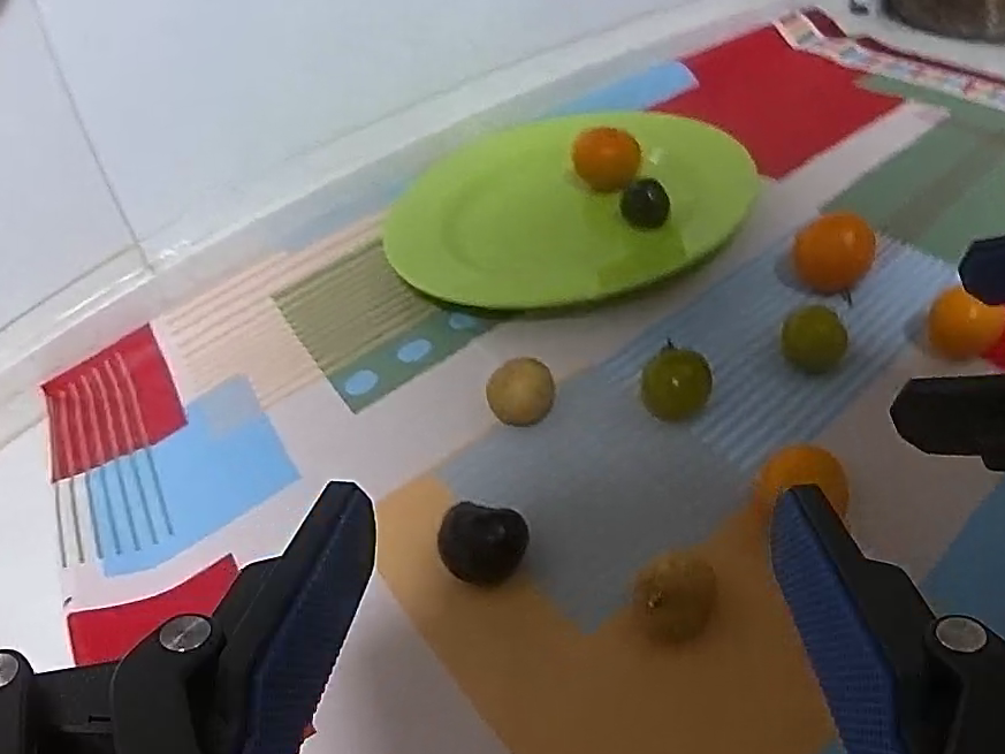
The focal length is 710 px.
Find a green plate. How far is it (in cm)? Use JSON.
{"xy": [500, 229], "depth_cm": 41.6}
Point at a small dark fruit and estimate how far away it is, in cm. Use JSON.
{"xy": [480, 540], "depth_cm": 22.3}
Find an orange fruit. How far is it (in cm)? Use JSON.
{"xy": [832, 254], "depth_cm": 30.4}
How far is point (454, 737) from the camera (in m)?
0.187
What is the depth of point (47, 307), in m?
0.355
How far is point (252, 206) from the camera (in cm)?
42.1
